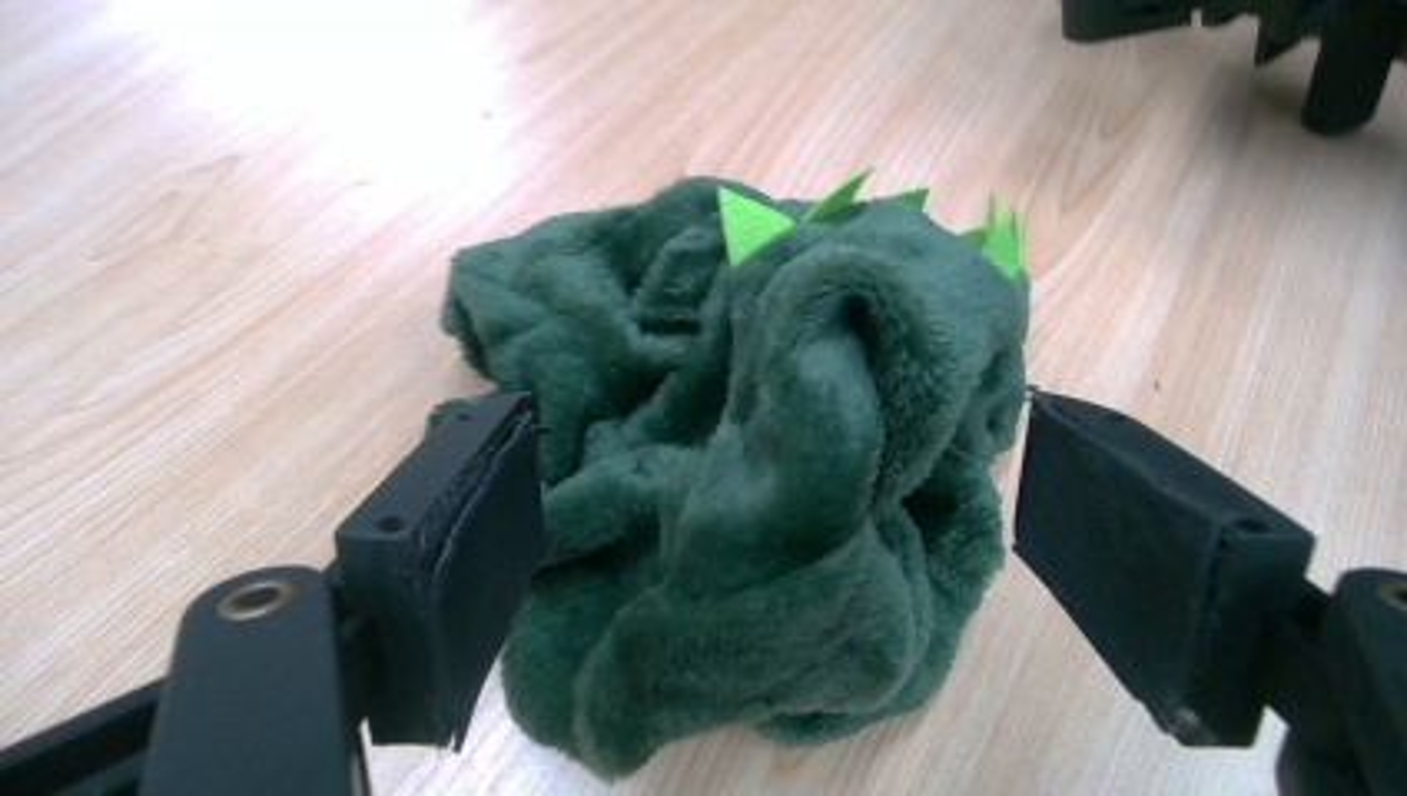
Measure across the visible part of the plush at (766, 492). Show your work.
True size: about 14.2 cm
Edges: (713, 179), (809, 741)
Size in pixels = sqrt((809 - 713)^2 + (741 - 179)^2) = 570 px
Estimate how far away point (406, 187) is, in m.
0.27
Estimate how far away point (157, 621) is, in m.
0.19
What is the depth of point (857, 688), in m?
0.13
